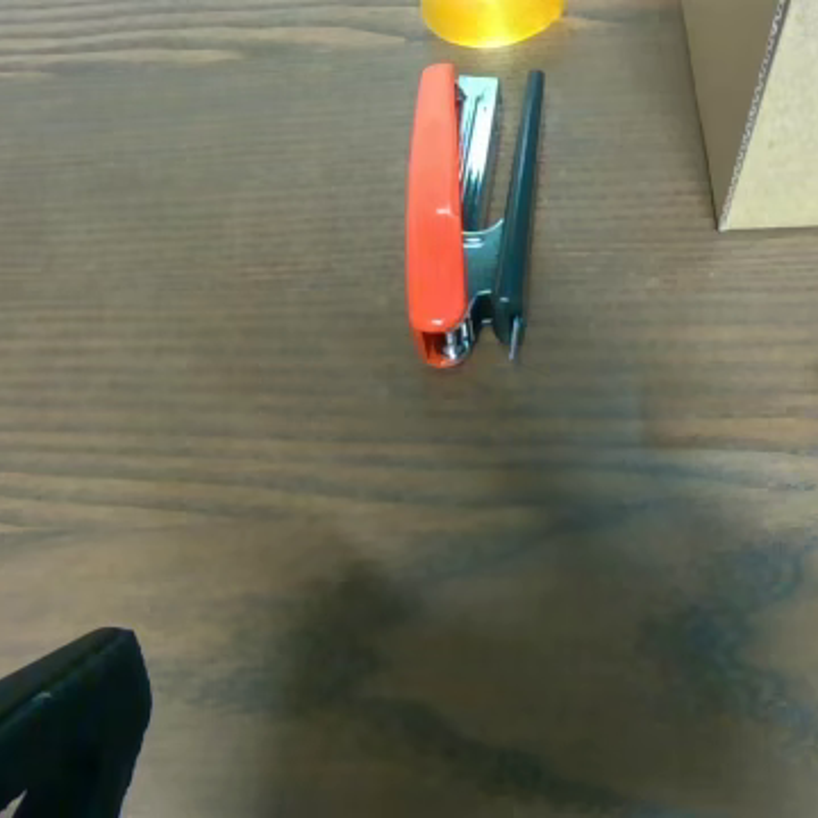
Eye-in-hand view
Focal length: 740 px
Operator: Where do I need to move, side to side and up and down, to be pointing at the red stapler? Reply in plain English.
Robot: The gripper is lined up with the red stapler once it moves 0.2 inches to the left and 0.9 inches up.
